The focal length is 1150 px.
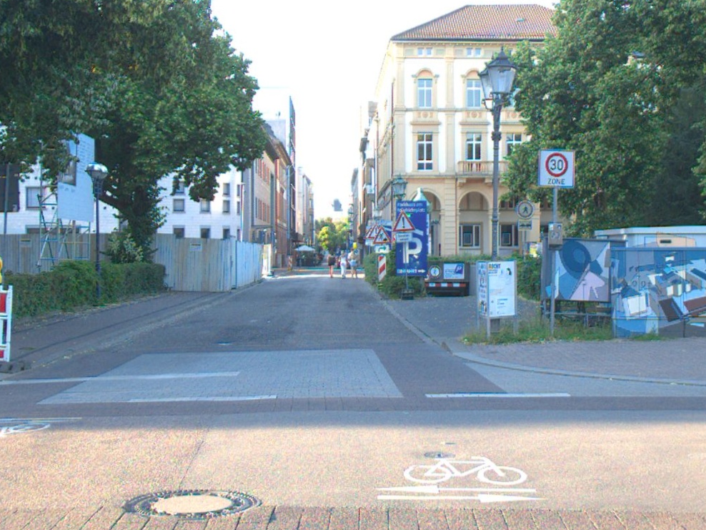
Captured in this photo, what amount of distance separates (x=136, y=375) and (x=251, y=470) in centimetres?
695

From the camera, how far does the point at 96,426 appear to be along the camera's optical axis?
929cm

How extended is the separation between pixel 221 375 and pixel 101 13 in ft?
24.6

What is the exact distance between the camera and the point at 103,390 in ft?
40.4

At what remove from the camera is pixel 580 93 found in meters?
52.0

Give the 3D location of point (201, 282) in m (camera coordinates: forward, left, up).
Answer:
(45.57, 5.95, -0.66)

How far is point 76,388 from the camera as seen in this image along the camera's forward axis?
12.8 meters

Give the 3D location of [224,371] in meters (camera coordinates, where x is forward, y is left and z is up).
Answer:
(14.23, 1.59, -1.25)

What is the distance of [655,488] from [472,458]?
1299 millimetres

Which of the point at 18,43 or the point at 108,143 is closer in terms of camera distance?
the point at 18,43

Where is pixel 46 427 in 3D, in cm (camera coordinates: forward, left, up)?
(930, 245, -124)

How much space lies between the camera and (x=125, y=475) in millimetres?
7269

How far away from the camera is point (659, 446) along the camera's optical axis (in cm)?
818

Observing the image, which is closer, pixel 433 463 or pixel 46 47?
pixel 433 463

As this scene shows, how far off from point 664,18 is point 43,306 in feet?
54.3

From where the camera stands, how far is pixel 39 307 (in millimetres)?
26062

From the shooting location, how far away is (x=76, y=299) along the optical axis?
2993 cm

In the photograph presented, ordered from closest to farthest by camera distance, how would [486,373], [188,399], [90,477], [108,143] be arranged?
[90,477] < [188,399] < [486,373] < [108,143]

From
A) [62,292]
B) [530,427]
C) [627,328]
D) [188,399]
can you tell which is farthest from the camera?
[62,292]

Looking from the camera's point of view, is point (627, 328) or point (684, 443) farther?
point (627, 328)

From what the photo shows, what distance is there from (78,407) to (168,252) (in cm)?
3497

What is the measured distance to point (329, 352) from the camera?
55.1 ft

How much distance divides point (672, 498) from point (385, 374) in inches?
272
